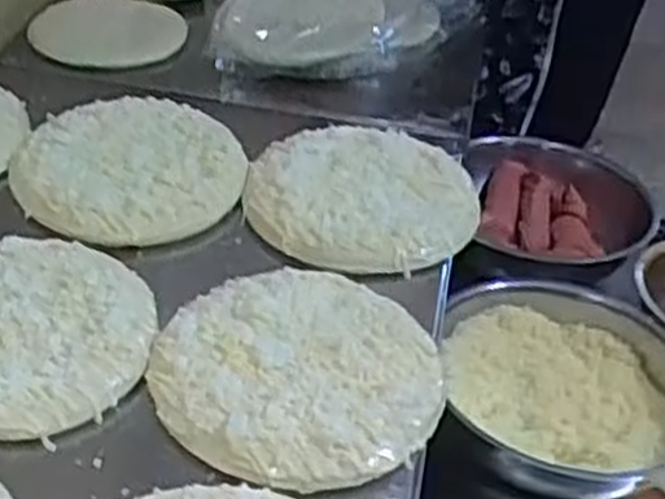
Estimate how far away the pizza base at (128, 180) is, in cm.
89.1
